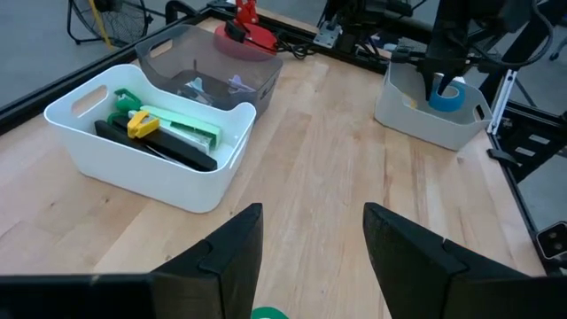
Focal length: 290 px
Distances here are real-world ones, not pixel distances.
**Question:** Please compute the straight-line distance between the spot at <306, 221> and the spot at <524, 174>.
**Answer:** approx 734mm

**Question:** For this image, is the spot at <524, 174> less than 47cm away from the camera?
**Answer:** no

